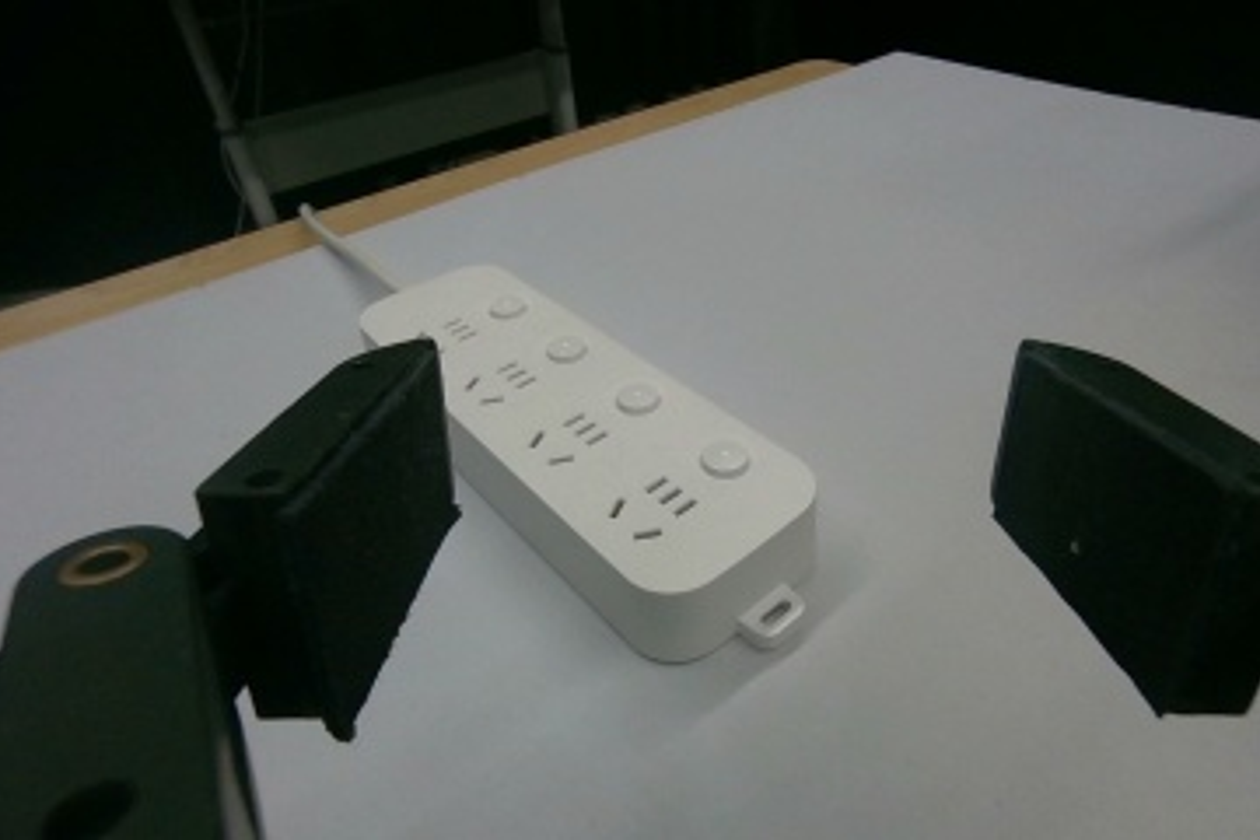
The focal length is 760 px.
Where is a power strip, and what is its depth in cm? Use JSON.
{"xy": [652, 498], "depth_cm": 22.2}
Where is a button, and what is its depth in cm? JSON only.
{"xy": [726, 460], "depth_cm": 23.2}
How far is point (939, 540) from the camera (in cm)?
24.2
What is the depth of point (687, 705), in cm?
20.3
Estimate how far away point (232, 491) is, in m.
0.07
